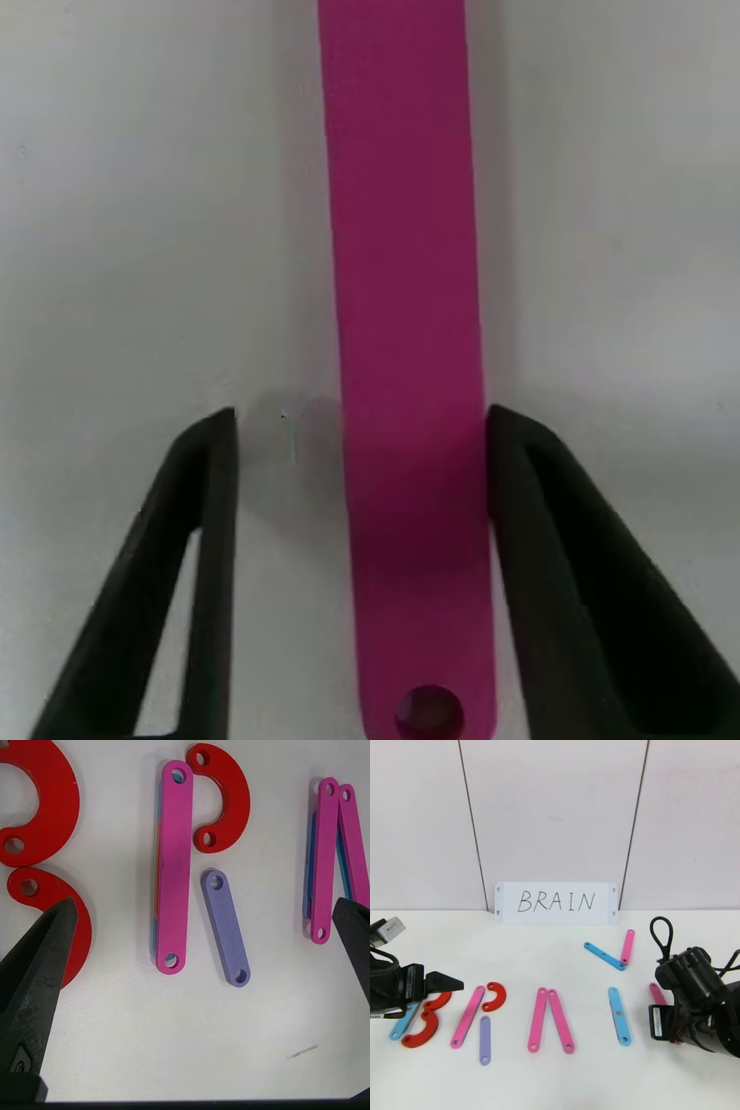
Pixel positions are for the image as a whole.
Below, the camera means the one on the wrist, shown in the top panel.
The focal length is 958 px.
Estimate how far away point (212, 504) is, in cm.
10.7
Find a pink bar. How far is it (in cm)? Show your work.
Pixel: (402, 242)
Edges: (338, 366), (482, 358)
Size in pixels = sqrt((482 - 338)**2 + (366 - 358)**2) = 144 px
Actual size ~ 1.7 cm
Depth = focal length * actual size / size in pixels = 958 * 1.7 / 144 = 11.3 cm
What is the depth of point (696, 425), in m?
0.126
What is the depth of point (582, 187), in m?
0.123
